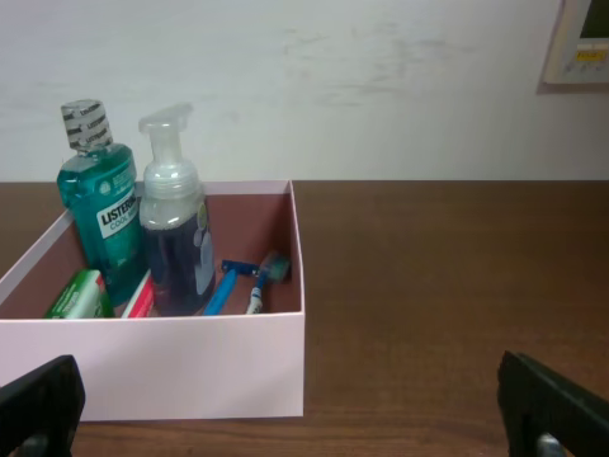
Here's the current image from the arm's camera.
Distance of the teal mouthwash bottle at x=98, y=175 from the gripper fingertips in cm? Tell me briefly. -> Looks like 27.3 cm.
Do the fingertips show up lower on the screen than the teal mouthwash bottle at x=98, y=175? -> Yes.
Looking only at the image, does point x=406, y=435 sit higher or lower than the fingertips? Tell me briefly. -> In the image, point x=406, y=435 appears lower than the fingertips.
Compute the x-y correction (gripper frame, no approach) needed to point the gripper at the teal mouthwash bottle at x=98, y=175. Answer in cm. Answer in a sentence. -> It's 14.1 cm left and 2.5 cm down in the gripper's frame.
